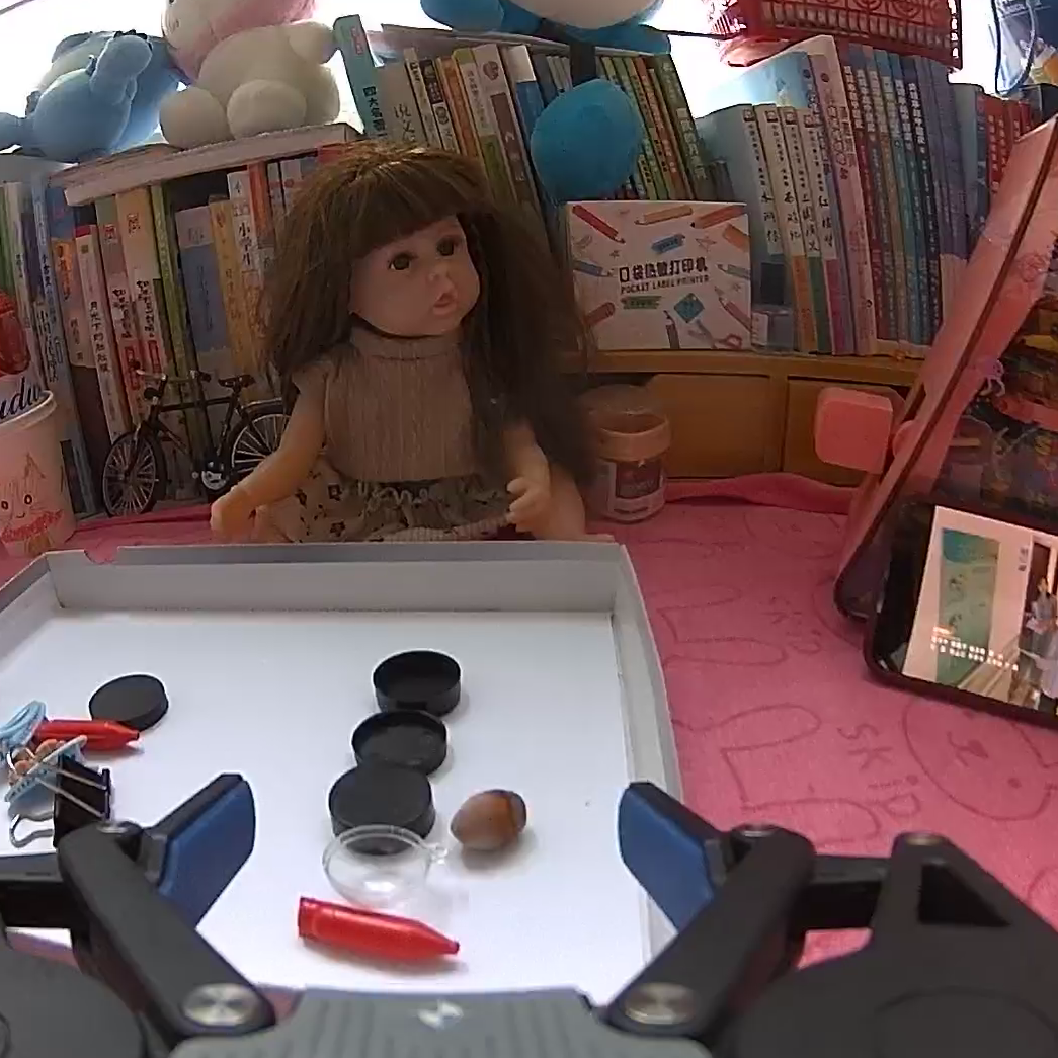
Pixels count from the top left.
In this photo, which edge of the phone faces toward the acorn: right or left?
Left.
Counting pixel columns from the left edge, does the phone come before the middle column?
No.
Scrolling through this picture from its lower end, which of the phone or the acorn do you come across first?
The acorn.
Reading the image from its top edge downward, does the phone come after the acorn?
No.
